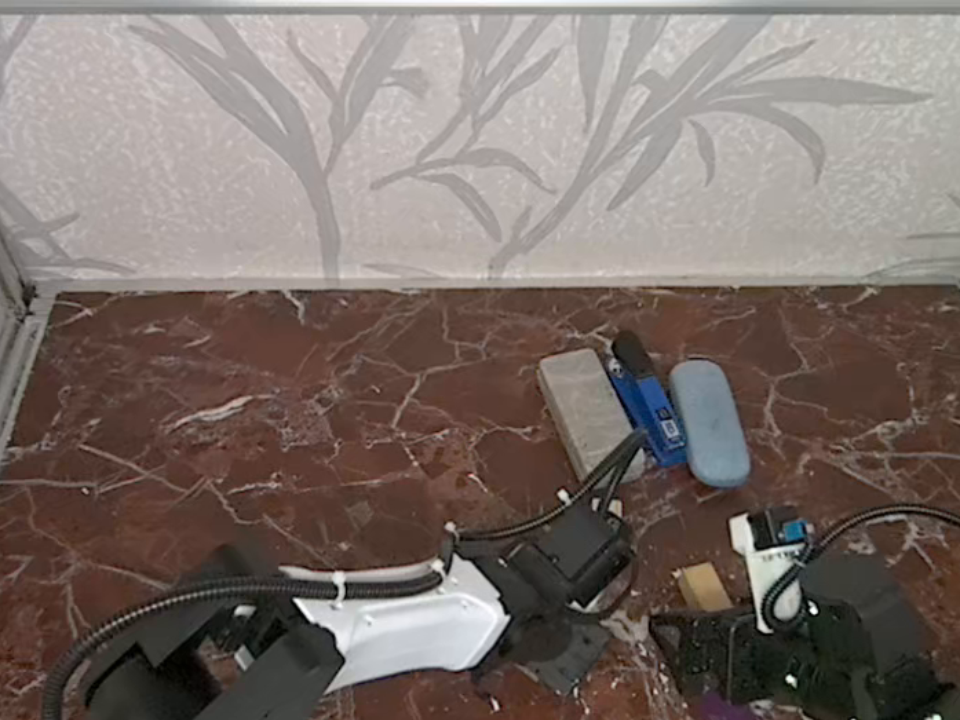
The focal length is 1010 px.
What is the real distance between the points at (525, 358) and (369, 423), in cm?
19.7
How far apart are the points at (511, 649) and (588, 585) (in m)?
0.098
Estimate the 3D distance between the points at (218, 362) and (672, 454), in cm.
52.3
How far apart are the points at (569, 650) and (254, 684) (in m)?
0.404
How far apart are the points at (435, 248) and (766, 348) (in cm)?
41.3
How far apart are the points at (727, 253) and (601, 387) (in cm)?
30.0
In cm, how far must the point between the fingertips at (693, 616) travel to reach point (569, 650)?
11.4
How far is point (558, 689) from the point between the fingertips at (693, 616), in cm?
13.4
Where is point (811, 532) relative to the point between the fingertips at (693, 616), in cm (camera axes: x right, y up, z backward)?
6.2, 8.9, 11.2
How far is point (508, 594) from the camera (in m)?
0.675
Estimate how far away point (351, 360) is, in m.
1.172
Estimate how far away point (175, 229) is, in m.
1.226
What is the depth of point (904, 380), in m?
1.155
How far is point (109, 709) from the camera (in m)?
0.513
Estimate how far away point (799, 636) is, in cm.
74.8
